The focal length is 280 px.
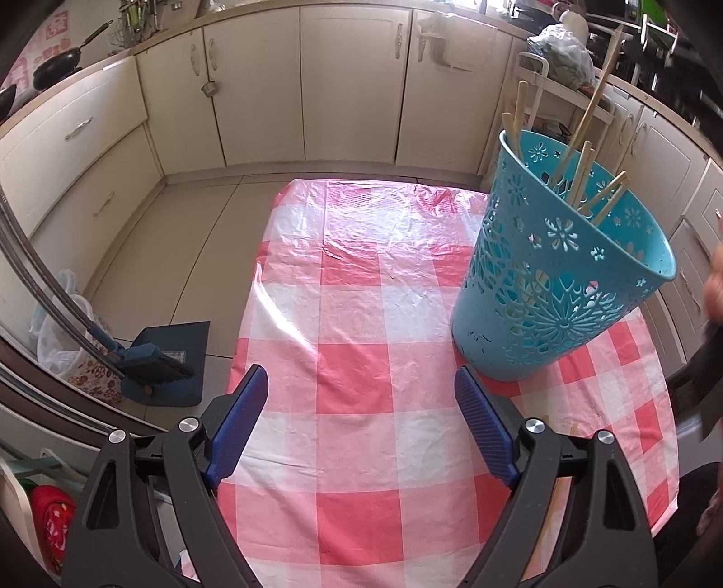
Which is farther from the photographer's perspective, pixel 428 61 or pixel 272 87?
pixel 272 87

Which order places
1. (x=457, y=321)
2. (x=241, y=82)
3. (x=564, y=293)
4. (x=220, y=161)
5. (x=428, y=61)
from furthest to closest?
(x=220, y=161), (x=241, y=82), (x=428, y=61), (x=457, y=321), (x=564, y=293)

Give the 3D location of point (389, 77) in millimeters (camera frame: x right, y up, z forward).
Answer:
(104, 754, 750)

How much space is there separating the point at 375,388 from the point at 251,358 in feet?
0.316

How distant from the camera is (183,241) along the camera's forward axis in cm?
87.0

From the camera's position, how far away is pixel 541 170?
15.9 centimetres

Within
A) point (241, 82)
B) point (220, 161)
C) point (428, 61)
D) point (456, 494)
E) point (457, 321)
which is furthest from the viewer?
point (220, 161)

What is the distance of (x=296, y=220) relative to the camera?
0.291 meters

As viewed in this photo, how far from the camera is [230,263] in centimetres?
81.6

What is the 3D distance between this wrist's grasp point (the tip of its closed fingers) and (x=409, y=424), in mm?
84

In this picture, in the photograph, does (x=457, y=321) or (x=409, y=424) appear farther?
(x=457, y=321)

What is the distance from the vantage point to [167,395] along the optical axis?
504 mm

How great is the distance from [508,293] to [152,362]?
0.525 m

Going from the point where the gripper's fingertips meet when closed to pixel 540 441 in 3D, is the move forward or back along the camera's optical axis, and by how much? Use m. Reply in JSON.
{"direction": "back", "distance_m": 0.070}

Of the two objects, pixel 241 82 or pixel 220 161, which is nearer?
pixel 241 82

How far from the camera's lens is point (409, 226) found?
30.0 cm

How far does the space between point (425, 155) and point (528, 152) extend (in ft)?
3.267

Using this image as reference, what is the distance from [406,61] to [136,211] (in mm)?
1245

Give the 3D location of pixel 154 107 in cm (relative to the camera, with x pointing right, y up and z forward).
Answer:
(-86.7, 78.8, 72.9)

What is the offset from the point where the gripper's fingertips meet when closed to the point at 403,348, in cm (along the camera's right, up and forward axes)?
(3.5, -0.9, 8.5)

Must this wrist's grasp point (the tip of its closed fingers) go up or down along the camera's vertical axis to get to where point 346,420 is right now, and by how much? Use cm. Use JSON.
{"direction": "down", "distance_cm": 5.3}

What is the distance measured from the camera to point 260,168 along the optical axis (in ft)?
3.541

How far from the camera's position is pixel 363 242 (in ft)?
0.917

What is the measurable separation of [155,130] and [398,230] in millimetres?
1268

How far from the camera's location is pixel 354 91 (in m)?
0.805

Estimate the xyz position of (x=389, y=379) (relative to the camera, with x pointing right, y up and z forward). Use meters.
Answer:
(0.022, -0.064, 0.199)

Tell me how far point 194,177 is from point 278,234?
1176 millimetres
